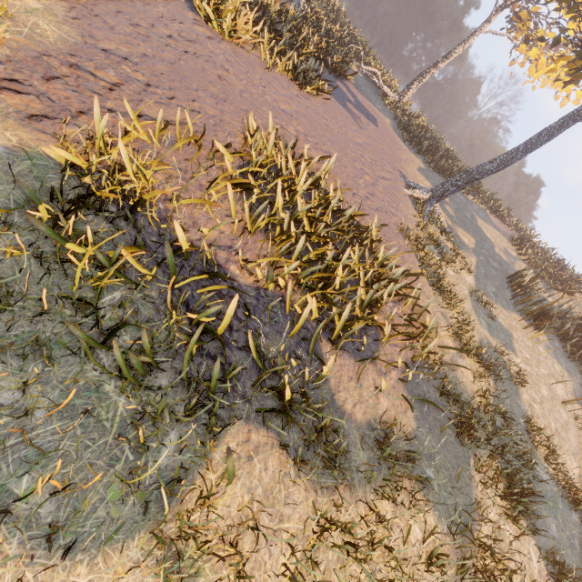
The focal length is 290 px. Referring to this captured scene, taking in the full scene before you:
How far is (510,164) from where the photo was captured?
492 inches

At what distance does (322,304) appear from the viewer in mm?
5207

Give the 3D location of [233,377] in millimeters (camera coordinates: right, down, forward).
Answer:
(-710, 1068, 3580)

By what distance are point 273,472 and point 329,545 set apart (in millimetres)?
1081

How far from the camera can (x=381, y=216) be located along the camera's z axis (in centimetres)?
1005

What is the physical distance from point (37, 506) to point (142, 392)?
1.03 metres

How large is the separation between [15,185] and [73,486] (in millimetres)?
3324

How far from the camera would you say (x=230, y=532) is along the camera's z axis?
109 inches

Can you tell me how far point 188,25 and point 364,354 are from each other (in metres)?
10.3

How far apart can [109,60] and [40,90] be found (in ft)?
6.97

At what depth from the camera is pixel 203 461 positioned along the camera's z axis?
3.12 m

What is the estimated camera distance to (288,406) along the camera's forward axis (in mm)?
3980

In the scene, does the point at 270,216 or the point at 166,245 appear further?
the point at 270,216

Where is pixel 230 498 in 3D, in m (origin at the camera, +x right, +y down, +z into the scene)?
(-0.64, 2.21, 3.10)

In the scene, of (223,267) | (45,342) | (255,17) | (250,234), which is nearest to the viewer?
(45,342)

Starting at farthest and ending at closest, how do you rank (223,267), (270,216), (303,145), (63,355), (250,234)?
(303,145)
(270,216)
(250,234)
(223,267)
(63,355)

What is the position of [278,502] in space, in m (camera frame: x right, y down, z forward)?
(-0.14, 2.45, 3.38)

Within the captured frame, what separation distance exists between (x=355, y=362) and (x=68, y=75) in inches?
275

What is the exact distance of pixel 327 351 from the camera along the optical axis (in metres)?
5.15

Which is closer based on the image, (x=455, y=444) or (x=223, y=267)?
(x=223, y=267)

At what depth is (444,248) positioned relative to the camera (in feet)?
40.4

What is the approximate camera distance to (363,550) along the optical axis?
3686mm

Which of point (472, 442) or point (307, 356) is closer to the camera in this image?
point (307, 356)
